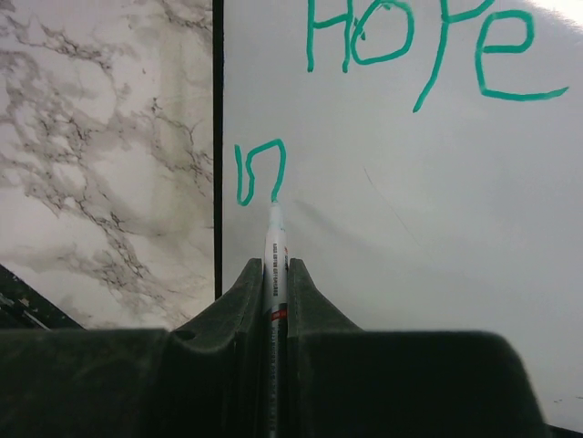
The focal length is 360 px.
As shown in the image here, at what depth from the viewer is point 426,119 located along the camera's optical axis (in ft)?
0.578

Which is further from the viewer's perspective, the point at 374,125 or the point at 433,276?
the point at 433,276

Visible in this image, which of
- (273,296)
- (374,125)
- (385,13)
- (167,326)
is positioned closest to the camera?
(273,296)

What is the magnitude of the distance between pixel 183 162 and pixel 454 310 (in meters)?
0.258

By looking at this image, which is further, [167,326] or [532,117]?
[167,326]

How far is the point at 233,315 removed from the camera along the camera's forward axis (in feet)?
0.290

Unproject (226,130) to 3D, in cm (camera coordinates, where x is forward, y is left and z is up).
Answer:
(19.9, 3.8, 5.0)

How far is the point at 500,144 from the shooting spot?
174 mm

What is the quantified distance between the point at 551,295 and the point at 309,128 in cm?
17.0

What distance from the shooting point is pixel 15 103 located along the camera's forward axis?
370 mm

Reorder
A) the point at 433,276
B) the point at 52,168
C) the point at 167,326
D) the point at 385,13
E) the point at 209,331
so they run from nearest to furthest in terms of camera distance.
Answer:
the point at 209,331 → the point at 385,13 → the point at 433,276 → the point at 167,326 → the point at 52,168

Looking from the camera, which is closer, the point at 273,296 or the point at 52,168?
the point at 273,296

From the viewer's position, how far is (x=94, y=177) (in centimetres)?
34.7

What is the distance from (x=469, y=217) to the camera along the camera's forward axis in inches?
7.60

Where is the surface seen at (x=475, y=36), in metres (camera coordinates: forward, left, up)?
(0.158, -0.081, 0.082)

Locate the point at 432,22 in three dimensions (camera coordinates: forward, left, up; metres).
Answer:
(0.159, -0.062, 0.089)

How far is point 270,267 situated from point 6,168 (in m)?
0.374

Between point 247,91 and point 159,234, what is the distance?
192 millimetres

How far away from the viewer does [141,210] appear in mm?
336

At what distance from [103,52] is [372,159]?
324mm

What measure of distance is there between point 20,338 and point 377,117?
0.567ft

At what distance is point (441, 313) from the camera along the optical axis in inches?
8.91

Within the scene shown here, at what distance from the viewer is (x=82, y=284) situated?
0.336m
